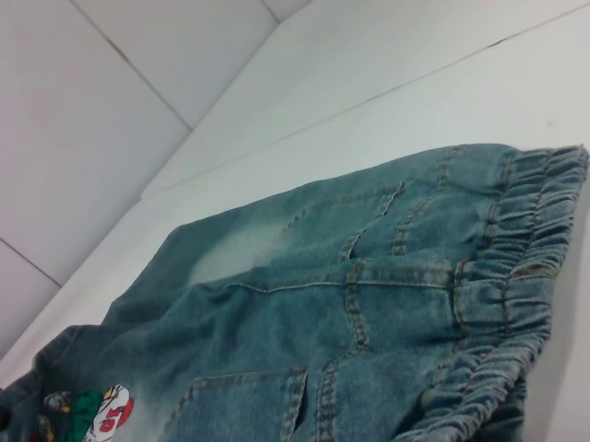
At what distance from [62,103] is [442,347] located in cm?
85.0

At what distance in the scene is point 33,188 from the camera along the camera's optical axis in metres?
0.901

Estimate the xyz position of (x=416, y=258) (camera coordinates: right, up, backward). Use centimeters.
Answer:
(7.0, -2.2, -33.8)

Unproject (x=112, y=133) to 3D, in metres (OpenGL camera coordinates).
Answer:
(-0.332, 0.158, -0.994)

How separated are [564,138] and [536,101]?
5.7cm

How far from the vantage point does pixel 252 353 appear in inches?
15.22

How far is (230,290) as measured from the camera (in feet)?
1.425

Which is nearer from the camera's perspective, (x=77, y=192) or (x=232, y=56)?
(x=77, y=192)

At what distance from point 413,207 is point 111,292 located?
47.4cm

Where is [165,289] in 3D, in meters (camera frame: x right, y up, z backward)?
(-0.142, -0.071, -0.589)

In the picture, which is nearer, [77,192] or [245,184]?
[245,184]

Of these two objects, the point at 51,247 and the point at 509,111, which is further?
the point at 51,247

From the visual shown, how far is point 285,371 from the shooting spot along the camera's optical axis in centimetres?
35.0

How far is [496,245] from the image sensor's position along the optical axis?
308 millimetres

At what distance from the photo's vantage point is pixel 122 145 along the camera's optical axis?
3.296ft

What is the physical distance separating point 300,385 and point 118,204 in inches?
29.35

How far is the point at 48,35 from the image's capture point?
36.73 inches

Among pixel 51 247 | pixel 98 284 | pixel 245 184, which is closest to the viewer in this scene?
pixel 245 184

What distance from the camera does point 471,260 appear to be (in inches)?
12.20

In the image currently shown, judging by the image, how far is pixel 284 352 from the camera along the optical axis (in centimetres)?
36.4

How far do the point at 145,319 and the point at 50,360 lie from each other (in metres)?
0.110

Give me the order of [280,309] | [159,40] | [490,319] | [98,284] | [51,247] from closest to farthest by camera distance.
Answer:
[490,319] → [280,309] → [98,284] → [51,247] → [159,40]

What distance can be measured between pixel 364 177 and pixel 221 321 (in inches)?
6.60
